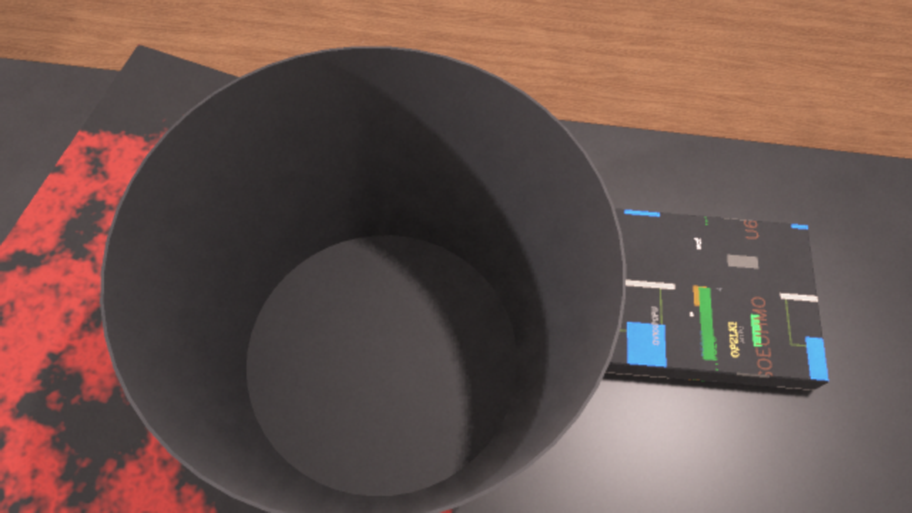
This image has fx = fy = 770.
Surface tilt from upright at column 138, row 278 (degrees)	8
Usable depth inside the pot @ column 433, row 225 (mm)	132
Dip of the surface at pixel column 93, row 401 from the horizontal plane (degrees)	0
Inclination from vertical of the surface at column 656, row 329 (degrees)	90
